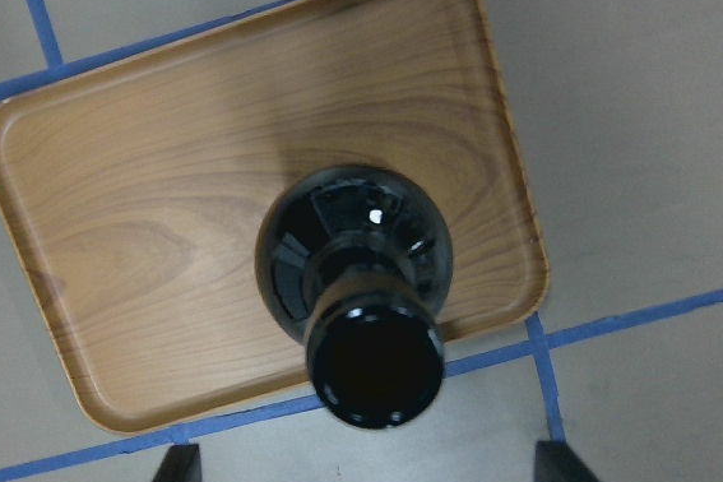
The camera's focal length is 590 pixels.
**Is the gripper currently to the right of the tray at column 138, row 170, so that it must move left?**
Yes.

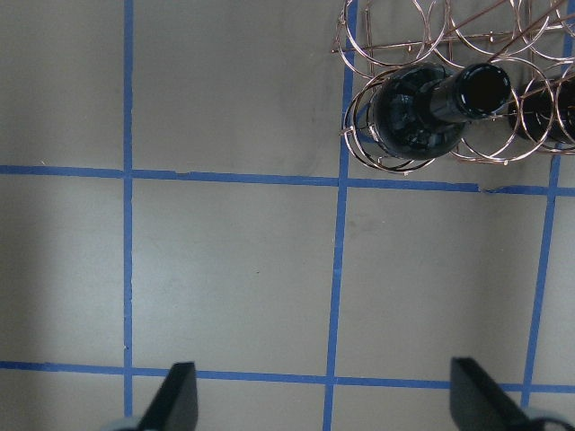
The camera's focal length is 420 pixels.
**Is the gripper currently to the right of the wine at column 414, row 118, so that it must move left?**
No.

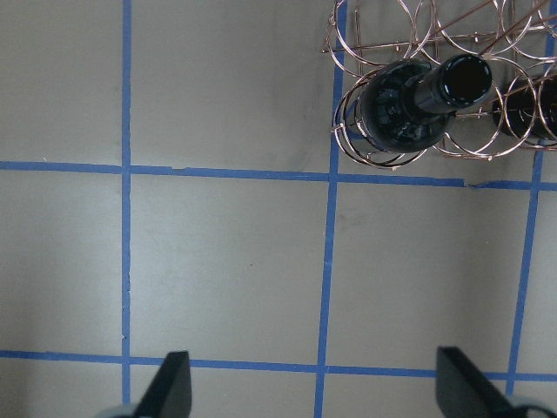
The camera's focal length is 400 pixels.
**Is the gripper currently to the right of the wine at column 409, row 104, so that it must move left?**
No.

